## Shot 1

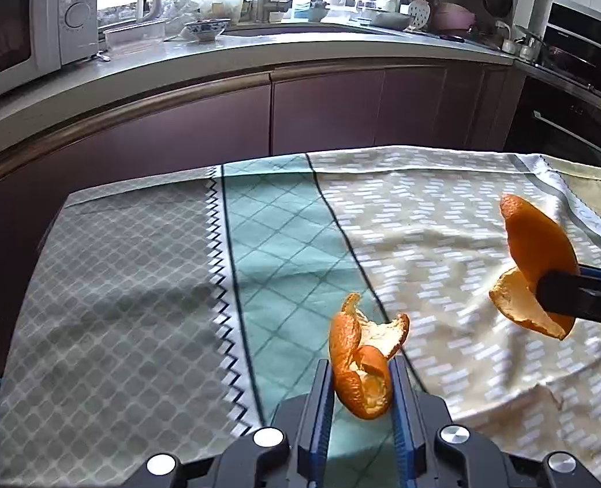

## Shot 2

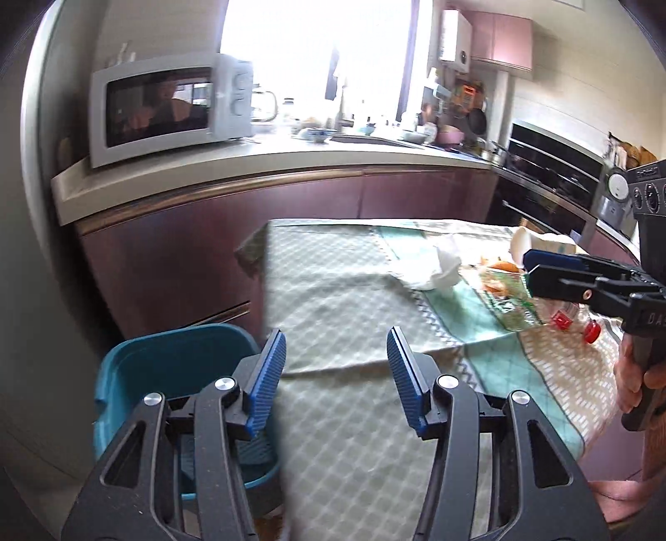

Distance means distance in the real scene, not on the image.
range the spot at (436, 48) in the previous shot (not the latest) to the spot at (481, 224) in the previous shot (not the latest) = 843 millimeters
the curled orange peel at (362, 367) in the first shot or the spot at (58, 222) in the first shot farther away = the spot at (58, 222) in the first shot
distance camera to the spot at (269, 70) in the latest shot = 921 millimeters
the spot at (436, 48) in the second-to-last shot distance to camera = 878 millimeters
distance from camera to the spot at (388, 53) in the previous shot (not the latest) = 757 millimeters
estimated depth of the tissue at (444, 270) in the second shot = 272 millimeters
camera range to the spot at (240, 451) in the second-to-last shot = 73 millimeters
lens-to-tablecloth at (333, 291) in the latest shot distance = 278 millimeters
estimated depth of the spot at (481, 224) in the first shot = 288 millimeters
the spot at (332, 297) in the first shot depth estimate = 217 millimeters
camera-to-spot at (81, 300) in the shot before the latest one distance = 203 millimeters
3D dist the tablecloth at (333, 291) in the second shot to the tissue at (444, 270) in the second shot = 127 millimeters
